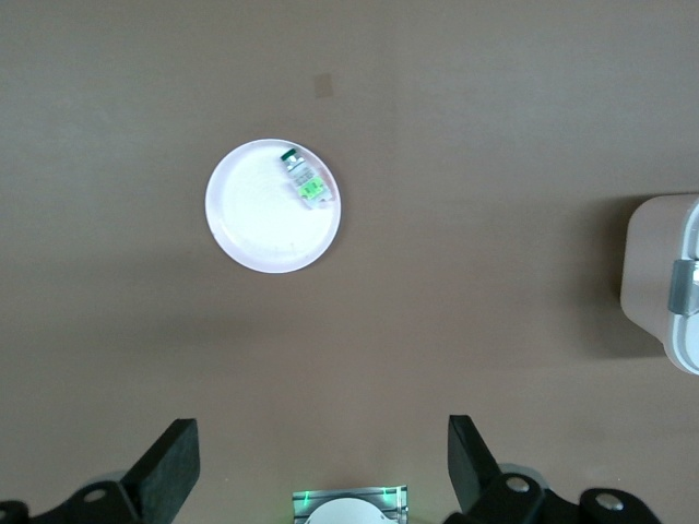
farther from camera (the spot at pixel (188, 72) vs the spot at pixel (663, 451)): The spot at pixel (663, 451)
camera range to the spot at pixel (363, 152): 0.587 m
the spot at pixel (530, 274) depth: 0.635 m
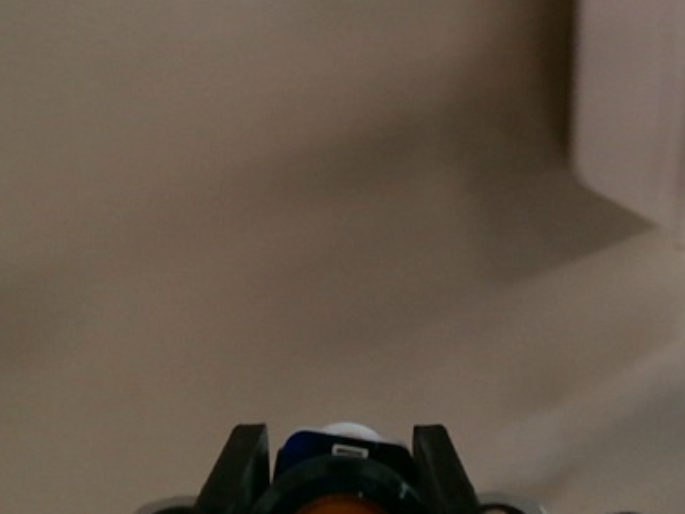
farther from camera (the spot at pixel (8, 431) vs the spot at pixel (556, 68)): The spot at pixel (556, 68)
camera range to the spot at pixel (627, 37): 0.428 m
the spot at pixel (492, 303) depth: 0.566 m
